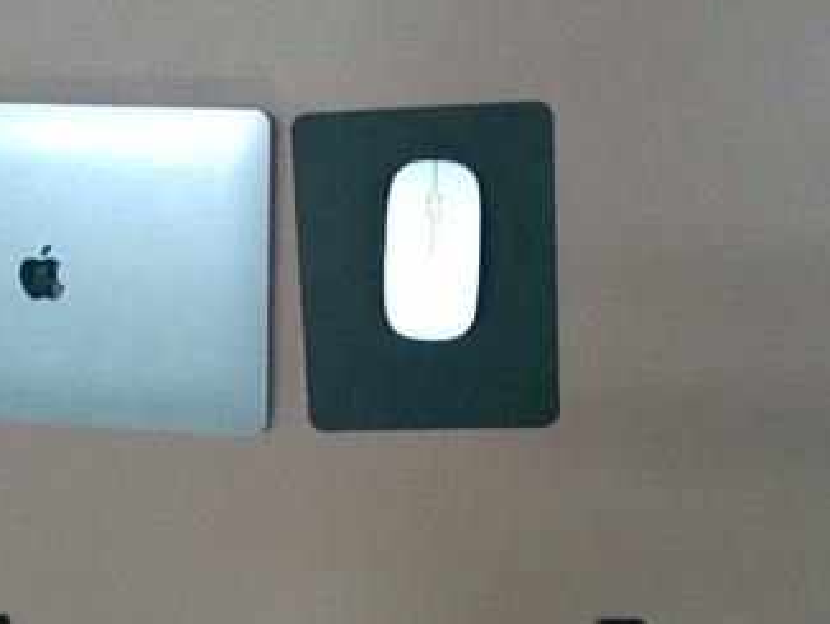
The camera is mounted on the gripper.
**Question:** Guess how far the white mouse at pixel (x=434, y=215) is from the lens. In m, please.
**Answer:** 0.607

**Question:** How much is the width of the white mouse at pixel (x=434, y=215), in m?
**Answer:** 0.058

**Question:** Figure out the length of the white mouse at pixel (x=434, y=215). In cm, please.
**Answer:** 11.1

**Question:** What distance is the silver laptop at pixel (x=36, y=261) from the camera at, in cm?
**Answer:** 64.6

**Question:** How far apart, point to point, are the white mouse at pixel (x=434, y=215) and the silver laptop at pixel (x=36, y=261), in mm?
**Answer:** 261

